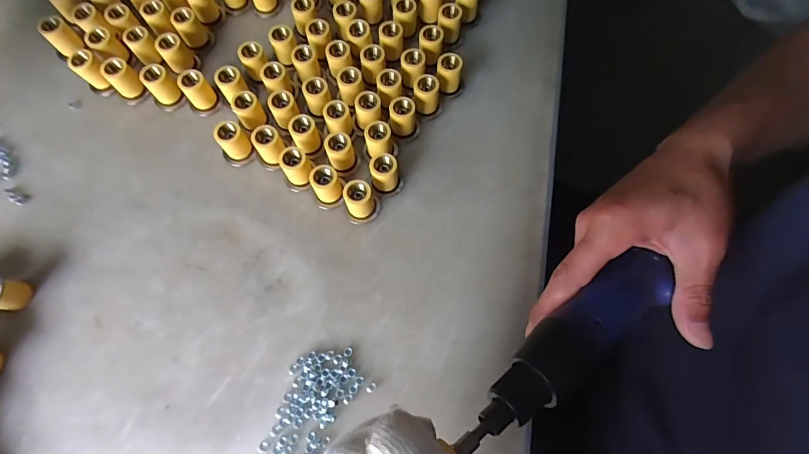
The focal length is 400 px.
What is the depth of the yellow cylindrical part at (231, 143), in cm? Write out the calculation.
Edge pixels: (220, 122), (244, 163)
Real size ≈ 4.1 cm
Apparent size = sqrt((244 - 220)^2 + (163 - 122)^2) = 48 px
Depth = focal length * real size / apparent size = 400 * 4.1 / 48 = 34.2 cm
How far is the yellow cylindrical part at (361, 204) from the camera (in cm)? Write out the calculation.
Edge pixels: (353, 180), (368, 222)
Real size ≈ 3.7 cm
Apparent size = sqrt((368 - 353)^2 + (222 - 180)^2) = 45 px
Depth = focal length * real size / apparent size = 400 * 3.7 / 45 = 32.9 cm
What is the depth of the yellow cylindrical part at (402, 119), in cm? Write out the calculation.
Edge pixels: (402, 96), (402, 137)
Real size ≈ 3.7 cm
Apparent size = 137 - 96 = 41 px
Depth = focal length * real size / apparent size = 400 * 3.7 / 41 = 36.1 cm
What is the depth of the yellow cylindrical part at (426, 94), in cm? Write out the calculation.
Edge pixels: (425, 73), (425, 115)
Real size ≈ 3.7 cm
Apparent size = 115 - 73 = 42 px
Depth = focal length * real size / apparent size = 400 * 3.7 / 42 = 35.2 cm
